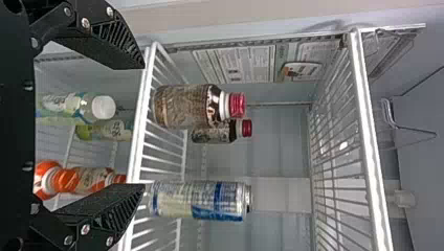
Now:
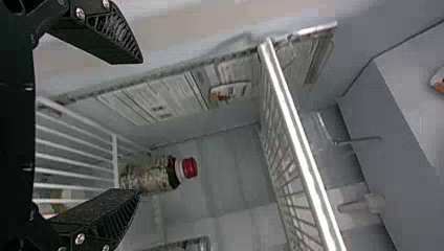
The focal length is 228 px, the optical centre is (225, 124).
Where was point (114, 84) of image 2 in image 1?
[212, 43]
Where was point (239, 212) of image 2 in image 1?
[274, 178]
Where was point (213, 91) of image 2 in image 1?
[286, 66]
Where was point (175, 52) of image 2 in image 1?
[272, 26]
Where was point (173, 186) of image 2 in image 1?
[230, 140]
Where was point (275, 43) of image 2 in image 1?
[361, 34]
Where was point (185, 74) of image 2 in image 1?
[271, 46]
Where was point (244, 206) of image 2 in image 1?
[279, 174]
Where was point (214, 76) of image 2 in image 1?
[292, 53]
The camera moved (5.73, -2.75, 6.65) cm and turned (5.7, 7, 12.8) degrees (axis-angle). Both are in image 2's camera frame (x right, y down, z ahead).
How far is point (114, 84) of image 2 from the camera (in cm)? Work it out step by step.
In image 1: (212, 43)
Lens distortion: small
Corrected for the turn = (212, 43) rotated by (-5.7, -7, -12.8) degrees = (170, 74)
Disparity in x = 170 - 114 = 56 px
Pixels from centre = 170 - 225 = -55 px
Depth = (focal length * move right - pixels from centre * move ahead) / disparity = (228 * 5.73 - (-55) * 6.65) / 56 = (1306.44 - (-365.75)) / 56 = 1672.19 / 56 = 29.9 cm
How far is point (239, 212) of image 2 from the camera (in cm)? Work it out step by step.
In image 1: (274, 178)
Lens distortion: small
Corrected for the turn = (274, 178) rotated by (-5.7, -7, -12.8) degrees = (260, 192)
Disparity in x = 260 - 239 = 21 px
Pixels from centre = 260 - 225 = 35 px
Depth = (focal length * move right - pixels from centre * move ahead) / disparity = (228 * 5.73 - 35 * 6.65) / 21 = (1306.44 - 232.75) / 21 = 1073.69 / 21 = 51.1 cm
